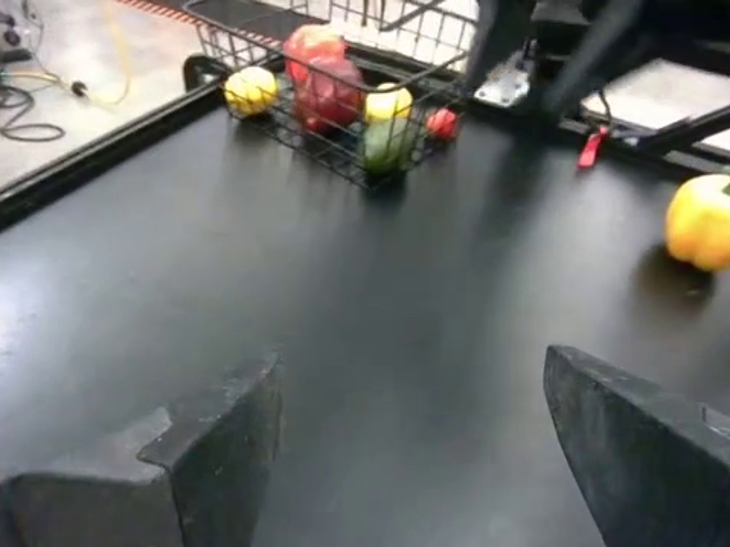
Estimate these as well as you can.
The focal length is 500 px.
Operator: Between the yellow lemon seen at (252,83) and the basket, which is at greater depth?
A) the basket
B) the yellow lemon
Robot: A
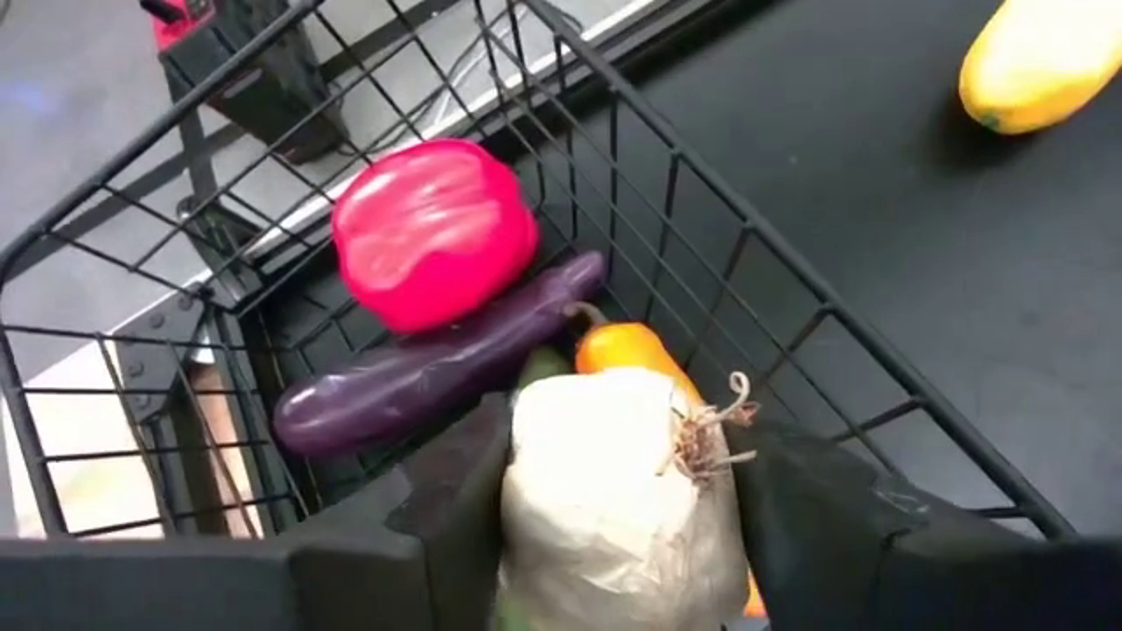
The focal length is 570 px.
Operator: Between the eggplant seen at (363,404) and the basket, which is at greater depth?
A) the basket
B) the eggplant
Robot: A
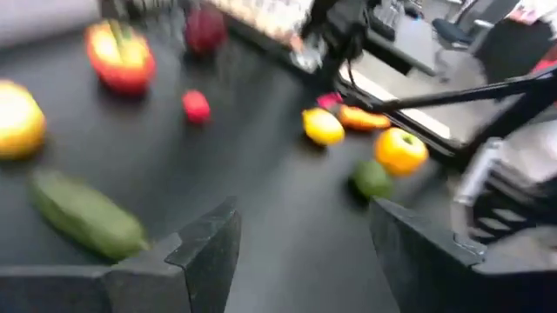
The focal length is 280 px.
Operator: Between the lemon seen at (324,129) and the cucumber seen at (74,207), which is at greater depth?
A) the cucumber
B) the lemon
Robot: B
